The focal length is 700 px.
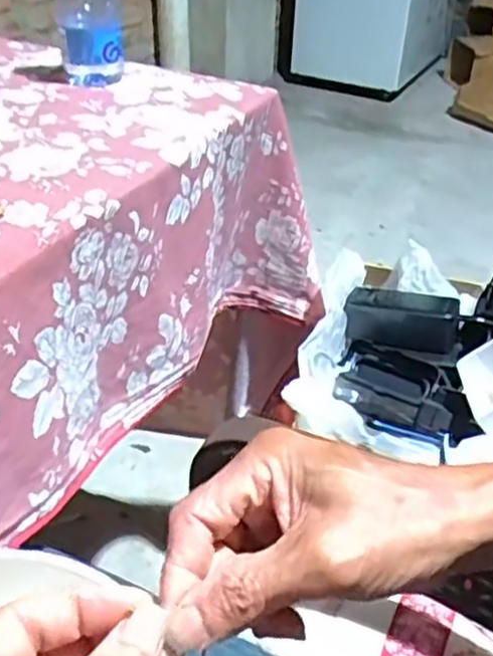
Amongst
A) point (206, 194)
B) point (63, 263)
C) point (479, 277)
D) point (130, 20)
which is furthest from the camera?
point (130, 20)

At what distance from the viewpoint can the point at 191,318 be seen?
689 millimetres

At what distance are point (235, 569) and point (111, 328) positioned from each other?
1.148ft

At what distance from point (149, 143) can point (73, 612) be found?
462mm

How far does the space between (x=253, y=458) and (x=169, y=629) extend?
0.072 m

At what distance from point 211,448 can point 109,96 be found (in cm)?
39.8

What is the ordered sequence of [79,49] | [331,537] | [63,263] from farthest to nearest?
[79,49]
[63,263]
[331,537]

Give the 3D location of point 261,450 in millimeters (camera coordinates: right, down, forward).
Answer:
(6, 51, 290)

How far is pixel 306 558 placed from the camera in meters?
0.258

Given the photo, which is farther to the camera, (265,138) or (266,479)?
(265,138)

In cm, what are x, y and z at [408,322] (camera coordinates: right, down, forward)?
(18.3, -0.6, 77.4)

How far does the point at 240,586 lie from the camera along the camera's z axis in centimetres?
26.1

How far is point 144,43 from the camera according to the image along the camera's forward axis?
247.1 cm

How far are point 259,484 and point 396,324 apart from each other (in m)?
0.528

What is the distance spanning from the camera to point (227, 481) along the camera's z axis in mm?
286

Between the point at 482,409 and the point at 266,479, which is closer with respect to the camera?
the point at 266,479

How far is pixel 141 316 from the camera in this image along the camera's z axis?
61.5 centimetres

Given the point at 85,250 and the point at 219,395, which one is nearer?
the point at 85,250

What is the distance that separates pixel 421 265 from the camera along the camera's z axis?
81.5 centimetres

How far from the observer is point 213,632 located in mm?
261

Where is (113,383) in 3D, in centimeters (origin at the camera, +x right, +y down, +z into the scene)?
(-11.6, 4.8, 61.1)

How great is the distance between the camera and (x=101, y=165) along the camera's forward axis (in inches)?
22.91

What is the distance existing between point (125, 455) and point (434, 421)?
80.4cm
